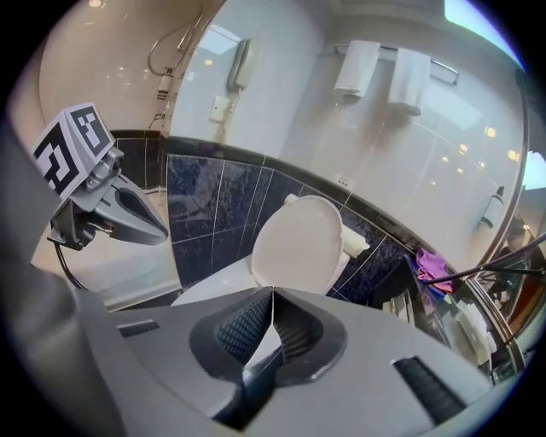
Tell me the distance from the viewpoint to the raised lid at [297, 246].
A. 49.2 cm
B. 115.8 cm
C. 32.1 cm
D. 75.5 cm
A. 49.2 cm
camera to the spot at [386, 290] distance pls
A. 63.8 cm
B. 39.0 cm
B. 39.0 cm
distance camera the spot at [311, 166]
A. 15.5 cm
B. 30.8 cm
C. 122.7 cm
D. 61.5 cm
D. 61.5 cm
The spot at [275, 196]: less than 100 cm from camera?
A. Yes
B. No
A. Yes
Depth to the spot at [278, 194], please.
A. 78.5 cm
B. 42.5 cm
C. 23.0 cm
A. 78.5 cm
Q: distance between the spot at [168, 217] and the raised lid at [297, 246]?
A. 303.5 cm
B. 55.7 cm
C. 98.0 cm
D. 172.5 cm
B. 55.7 cm
